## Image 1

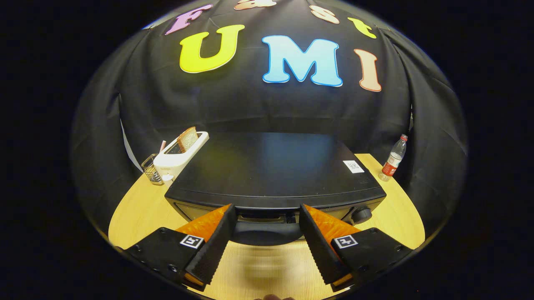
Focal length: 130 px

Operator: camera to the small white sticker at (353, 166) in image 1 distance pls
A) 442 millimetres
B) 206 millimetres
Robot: B
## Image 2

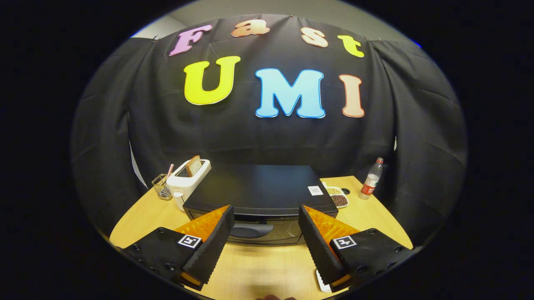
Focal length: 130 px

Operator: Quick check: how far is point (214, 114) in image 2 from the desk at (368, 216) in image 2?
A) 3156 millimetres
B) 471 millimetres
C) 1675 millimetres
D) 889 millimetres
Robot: D
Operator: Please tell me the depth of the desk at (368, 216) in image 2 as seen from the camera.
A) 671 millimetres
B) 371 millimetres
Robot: B
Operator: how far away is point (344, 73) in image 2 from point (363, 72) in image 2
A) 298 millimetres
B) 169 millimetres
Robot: B
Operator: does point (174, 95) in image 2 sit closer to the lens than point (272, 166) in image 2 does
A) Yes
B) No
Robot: B
